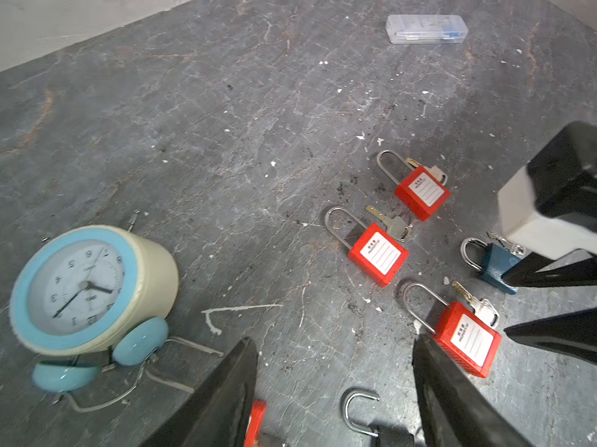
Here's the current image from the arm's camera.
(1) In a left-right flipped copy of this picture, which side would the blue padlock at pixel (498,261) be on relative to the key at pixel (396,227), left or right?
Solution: left
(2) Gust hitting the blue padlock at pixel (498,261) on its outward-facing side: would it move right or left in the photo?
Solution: left
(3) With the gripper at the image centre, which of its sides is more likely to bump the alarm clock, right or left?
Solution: left
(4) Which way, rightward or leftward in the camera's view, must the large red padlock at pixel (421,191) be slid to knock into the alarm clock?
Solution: leftward
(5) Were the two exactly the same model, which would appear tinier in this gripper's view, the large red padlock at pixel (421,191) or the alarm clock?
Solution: the large red padlock
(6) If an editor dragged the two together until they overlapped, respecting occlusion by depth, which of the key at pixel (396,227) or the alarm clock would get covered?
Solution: the key
